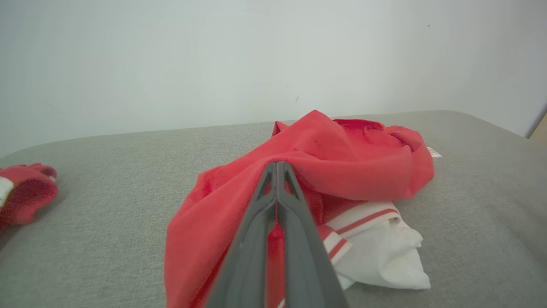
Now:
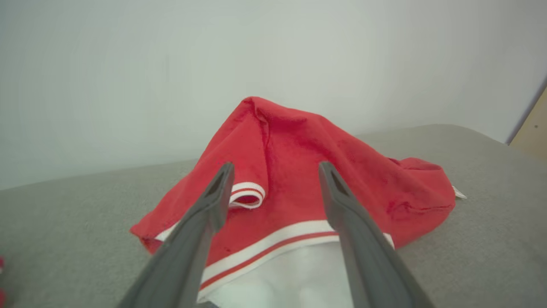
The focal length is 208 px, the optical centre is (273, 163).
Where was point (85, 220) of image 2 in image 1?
[116, 156]
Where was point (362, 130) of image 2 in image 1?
[363, 112]
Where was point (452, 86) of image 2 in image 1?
[456, 72]
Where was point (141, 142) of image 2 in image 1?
[161, 113]
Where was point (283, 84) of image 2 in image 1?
[286, 65]
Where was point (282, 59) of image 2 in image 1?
[285, 41]
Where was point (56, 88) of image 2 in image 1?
[94, 63]
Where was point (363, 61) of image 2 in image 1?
[362, 45]
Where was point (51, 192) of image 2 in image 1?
[89, 141]
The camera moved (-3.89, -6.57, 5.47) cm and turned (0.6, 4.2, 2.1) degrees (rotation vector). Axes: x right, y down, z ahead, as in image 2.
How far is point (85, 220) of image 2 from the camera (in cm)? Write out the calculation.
Same point in image 1: (116, 156)
Lens distortion: too large to triangulate
Estimated depth ~ 23.9 cm
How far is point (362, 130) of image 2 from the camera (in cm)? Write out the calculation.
Same point in image 1: (363, 112)
Lens distortion: small
Corrected for the turn = (363, 112) rotated by (-0.6, -4.2, -2.1) degrees = (343, 113)
Shift in x = 343 - 362 = -19 px
Pixels from centre = 343 - 273 = 70 px
Depth = (focal length * move right - pixels from centre * move ahead) / shift = (208 * (-3.89) - 70 * 5.47) / (-19) = (-809.12 - 382.9) / (-19) = -1192.02 / (-19) = 62.7 cm
